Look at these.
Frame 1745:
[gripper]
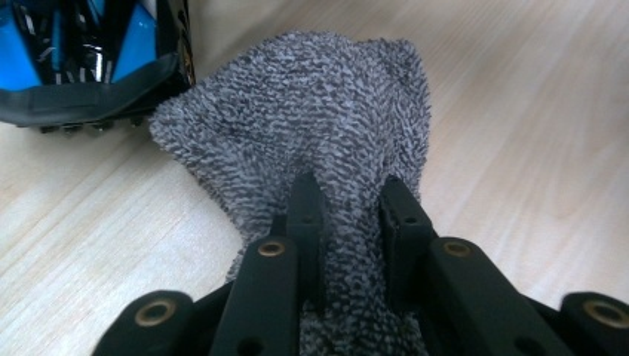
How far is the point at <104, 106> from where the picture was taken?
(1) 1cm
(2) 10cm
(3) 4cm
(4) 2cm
2

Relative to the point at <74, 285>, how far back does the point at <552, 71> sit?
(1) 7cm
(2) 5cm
1

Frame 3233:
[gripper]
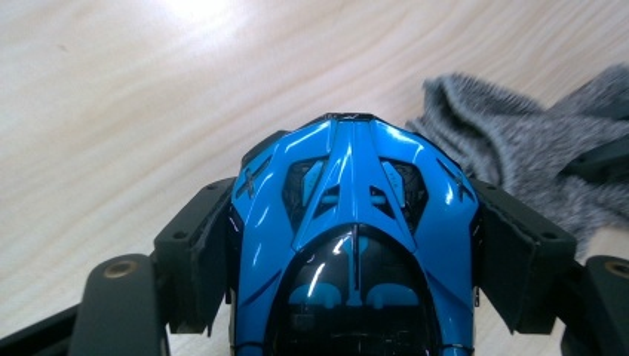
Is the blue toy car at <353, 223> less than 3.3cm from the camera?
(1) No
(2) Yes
1

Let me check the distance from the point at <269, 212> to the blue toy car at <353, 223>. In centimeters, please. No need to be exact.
2cm

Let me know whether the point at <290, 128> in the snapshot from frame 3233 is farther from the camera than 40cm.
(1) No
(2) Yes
1

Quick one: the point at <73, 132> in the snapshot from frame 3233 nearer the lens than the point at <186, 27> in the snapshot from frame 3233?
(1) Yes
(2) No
1

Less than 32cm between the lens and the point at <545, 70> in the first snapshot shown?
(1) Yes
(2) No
1

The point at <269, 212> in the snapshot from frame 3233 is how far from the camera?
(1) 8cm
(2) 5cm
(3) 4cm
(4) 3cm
1

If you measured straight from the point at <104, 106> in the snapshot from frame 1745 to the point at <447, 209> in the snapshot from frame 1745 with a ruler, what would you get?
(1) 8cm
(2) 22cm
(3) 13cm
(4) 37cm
3

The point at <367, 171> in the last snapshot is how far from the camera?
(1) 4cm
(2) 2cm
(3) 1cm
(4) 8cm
4

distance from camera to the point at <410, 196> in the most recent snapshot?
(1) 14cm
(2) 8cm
2

